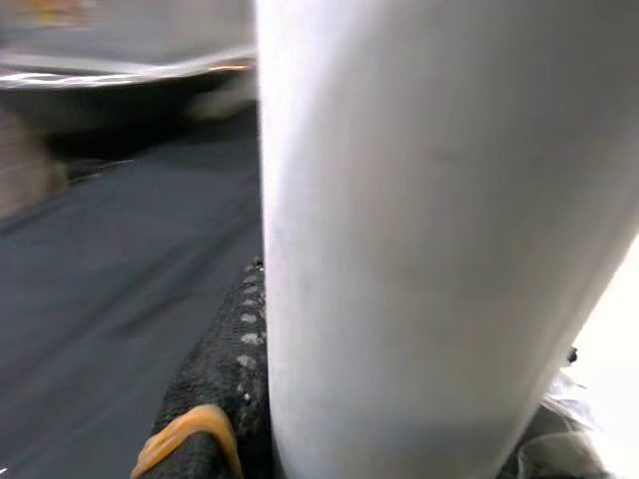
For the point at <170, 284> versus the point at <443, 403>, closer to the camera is the point at <443, 403>.
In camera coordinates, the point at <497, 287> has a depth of 0.056 meters.
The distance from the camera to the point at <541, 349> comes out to 0.064 meters.
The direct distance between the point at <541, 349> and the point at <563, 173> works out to 0.030 meters.
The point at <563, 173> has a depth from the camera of 0.050 meters.
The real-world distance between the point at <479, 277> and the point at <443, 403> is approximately 0.023 meters.
